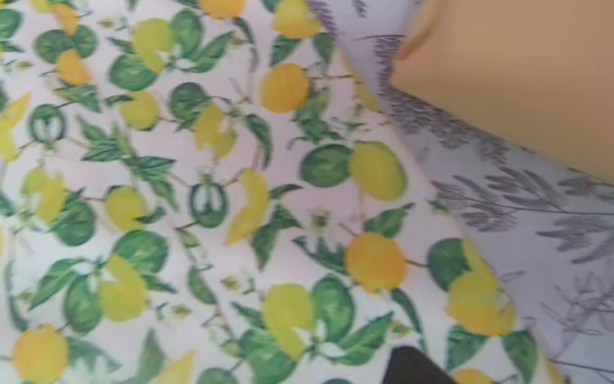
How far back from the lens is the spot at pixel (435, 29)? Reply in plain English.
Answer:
In this image, the depth of the spot at pixel (435, 29) is roughly 229mm.
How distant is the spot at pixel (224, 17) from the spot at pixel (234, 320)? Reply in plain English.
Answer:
The straight-line distance between the spot at pixel (234, 320) and the spot at pixel (224, 17) is 135mm.
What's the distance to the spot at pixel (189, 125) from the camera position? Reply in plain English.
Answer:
From where the picture was taken, the spot at pixel (189, 125) is about 229mm away.
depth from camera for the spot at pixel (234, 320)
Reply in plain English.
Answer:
The spot at pixel (234, 320) appears at a camera distance of 217mm.
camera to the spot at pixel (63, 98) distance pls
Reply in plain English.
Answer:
From the viewpoint of this photo, the spot at pixel (63, 98) is 223mm away.
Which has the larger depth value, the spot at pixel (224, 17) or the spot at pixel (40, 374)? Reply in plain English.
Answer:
Comparing the spot at pixel (224, 17) with the spot at pixel (40, 374), the object at greater depth is the spot at pixel (224, 17).
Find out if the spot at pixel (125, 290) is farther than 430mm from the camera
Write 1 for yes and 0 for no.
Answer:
0
